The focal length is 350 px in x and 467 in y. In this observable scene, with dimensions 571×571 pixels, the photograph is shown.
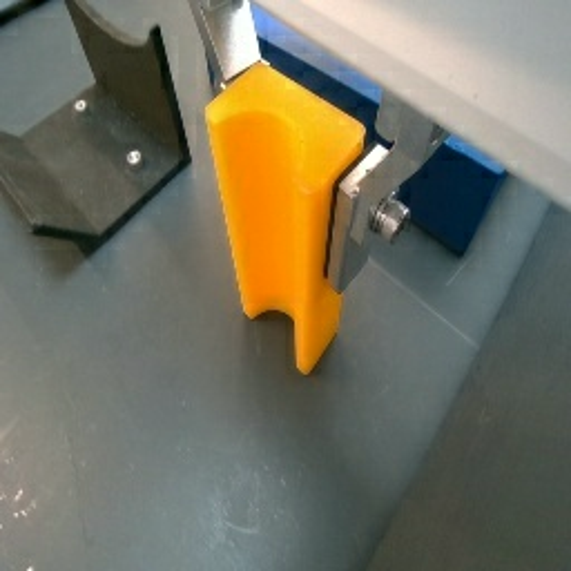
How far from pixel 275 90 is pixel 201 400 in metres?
0.118

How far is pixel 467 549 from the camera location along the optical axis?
0.117 m

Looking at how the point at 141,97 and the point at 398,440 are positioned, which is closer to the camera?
the point at 398,440

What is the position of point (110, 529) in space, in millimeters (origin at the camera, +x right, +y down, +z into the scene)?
(-76, 83, 155)

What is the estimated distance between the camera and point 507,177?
234mm

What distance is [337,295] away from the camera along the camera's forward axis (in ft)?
0.538

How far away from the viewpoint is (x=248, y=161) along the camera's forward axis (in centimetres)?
12.8

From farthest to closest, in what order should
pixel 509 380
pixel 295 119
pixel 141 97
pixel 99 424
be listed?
pixel 141 97 > pixel 99 424 > pixel 509 380 > pixel 295 119

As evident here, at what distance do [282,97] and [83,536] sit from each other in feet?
0.537

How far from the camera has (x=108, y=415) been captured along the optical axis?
17.8 cm

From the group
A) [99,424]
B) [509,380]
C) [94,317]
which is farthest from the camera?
[94,317]

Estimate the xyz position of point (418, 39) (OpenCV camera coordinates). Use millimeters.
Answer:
(28, -37, 69)

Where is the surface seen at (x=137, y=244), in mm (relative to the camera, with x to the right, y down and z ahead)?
(-92, -20, 226)

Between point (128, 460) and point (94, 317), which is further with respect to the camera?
point (94, 317)

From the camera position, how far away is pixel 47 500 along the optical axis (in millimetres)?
162

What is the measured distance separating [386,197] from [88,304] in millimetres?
180

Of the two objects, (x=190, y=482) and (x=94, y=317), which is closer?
(x=190, y=482)

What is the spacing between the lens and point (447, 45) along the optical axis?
0.065 meters

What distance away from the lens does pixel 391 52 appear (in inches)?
2.91

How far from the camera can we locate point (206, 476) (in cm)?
16.3

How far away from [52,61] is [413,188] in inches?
13.45

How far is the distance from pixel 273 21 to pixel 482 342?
20.3cm
